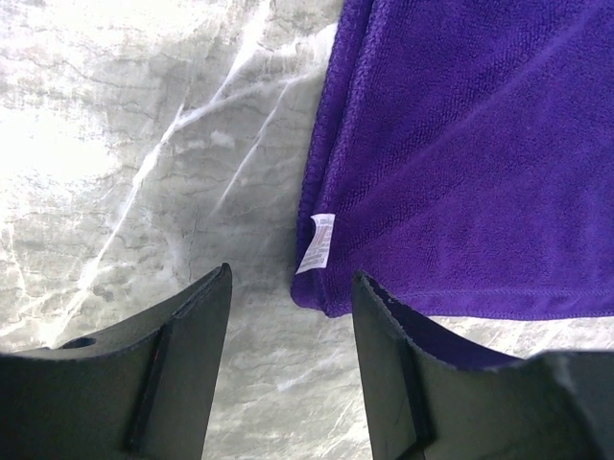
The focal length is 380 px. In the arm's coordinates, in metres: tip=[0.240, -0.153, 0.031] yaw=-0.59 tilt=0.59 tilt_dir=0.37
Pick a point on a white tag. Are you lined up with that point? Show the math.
White tag: pixel (317, 256)
Where the gripper would land: (275, 253)
Offset right in the image ≈ 0.014 m
Offset up in the image ≈ 0.004 m
Image right, in the arm's axes = (cos(yaw), sin(yaw)) = (cos(-0.59), sin(-0.59)) = (0.831, -0.556)
Image up, in the arm's axes = (-sin(yaw), cos(yaw)) = (0.556, 0.831)
Move = offset right × image right + offset up × image up = 0.014 × (0.831, -0.556) + 0.004 × (0.556, 0.831) = (0.014, -0.004) m
New position = tip + move = (0.240, -0.153) + (0.014, -0.004) = (0.254, -0.157) m
Length of the move = √(0.014² + (-0.004)²) = 0.015 m
Lined up (within 0.02 m)? 0.015 < 0.02, so yes
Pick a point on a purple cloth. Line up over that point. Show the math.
Purple cloth: pixel (461, 160)
Where the gripper would land: (275, 253)
Offset right in the image ≈ 0.086 m
Offset up in the image ≈ 0.038 m
Image right, in the arm's axes = (cos(yaw), sin(yaw)) = (cos(-0.59), sin(-0.59)) = (0.831, -0.556)
Image up, in the arm's axes = (-sin(yaw), cos(yaw)) = (0.556, 0.831)
Move = offset right × image right + offset up × image up = 0.086 × (0.831, -0.556) + 0.038 × (0.556, 0.831) = (0.093, -0.016) m
New position = tip + move = (0.240, -0.153) + (0.093, -0.016) = (0.333, -0.169) m
Length of the move = √(0.093² + (-0.016)²) = 0.094 m
Lined up before the move (within 0.02 m)? 0.094 ≥ 0.02, so no
